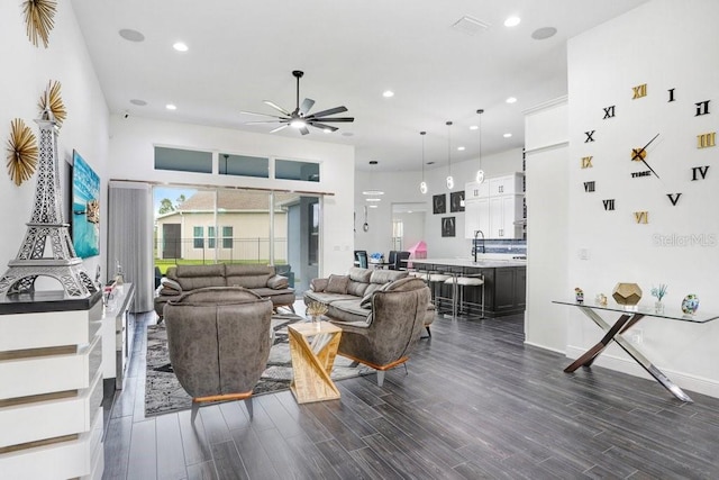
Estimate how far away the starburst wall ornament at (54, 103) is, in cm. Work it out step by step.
Edges: (49, 80), (60, 127)
True size ≈ 38.4 cm
Size in pixels = sqrt((60 - 49)^2 + (127 - 80)^2) = 48 px
Focal length ≈ 380 px
Depth = focal length * true size / size in pixels = 380 * 38.4 / 48 = 304.0 cm
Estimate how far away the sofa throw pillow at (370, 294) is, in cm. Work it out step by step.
Edges: (388, 281), (365, 308)
True size ≈ 39.6 cm
Size in pixels = sqrt((388 - 365)^2 + (308 - 281)^2) = 35 px
Depth = focal length * true size / size in pixels = 380 * 39.6 / 35 = 429.9 cm
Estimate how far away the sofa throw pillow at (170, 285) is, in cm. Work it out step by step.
Edges: (158, 287), (181, 287)
True size ≈ 37.2 cm
Size in pixels = 181 - 158 = 23 px
Depth = focal length * true size / size in pixels = 380 * 37.2 / 23 = 614.6 cm
